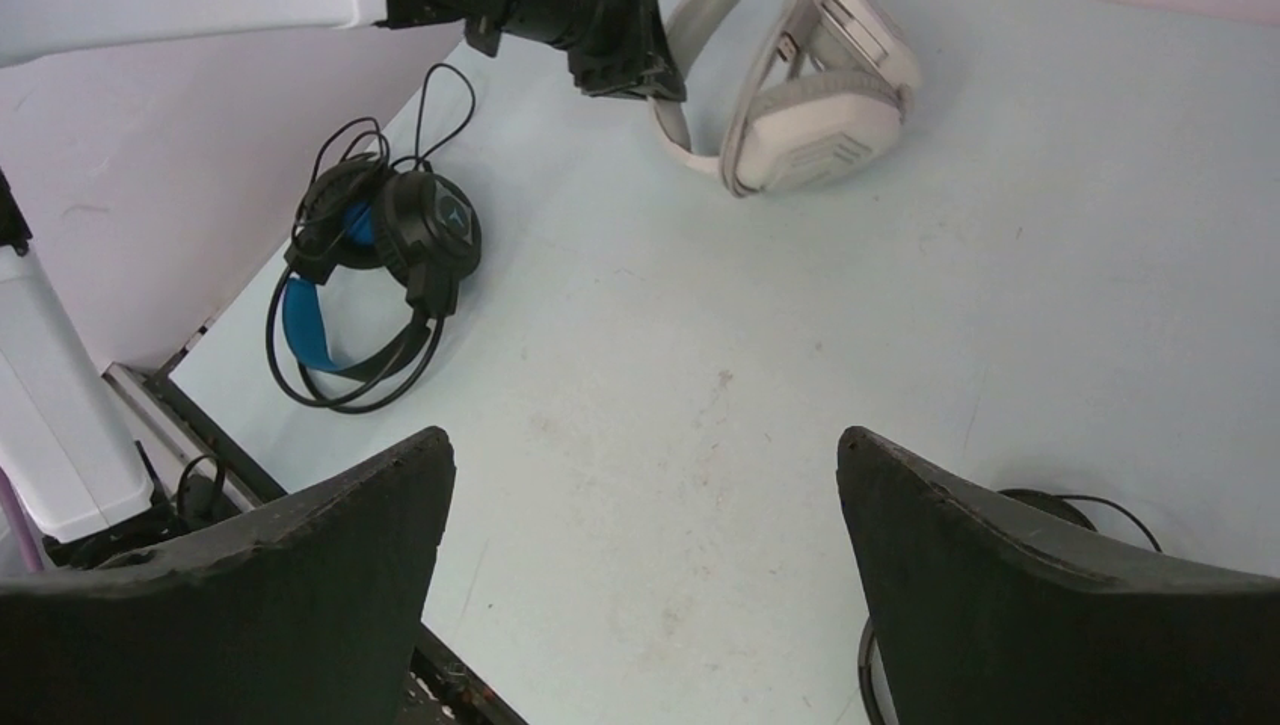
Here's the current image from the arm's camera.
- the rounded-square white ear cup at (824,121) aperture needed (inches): 2.9
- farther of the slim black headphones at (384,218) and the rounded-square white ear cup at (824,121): slim black headphones
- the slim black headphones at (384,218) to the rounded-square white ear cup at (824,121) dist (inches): 13.5
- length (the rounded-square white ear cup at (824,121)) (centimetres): 10.7
